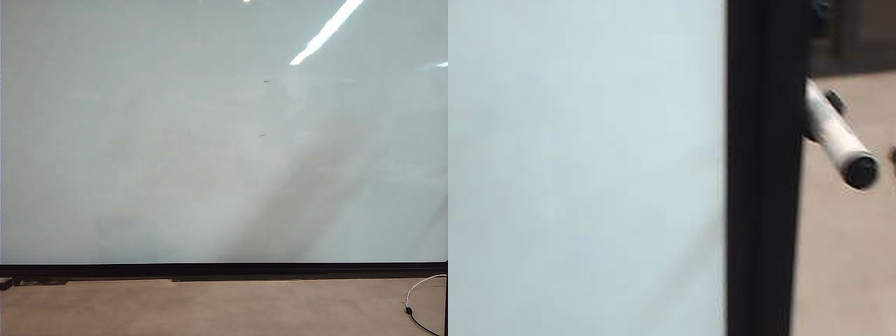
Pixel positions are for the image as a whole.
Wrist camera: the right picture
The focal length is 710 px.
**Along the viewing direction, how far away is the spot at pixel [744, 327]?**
It's 0.409 m away.

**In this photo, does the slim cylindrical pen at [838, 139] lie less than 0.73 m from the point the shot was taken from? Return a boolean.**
true

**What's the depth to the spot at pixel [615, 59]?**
Somewhere near 0.310 m.

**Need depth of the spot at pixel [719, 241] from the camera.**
Maybe 0.375 m.

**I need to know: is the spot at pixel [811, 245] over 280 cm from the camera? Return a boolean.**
false

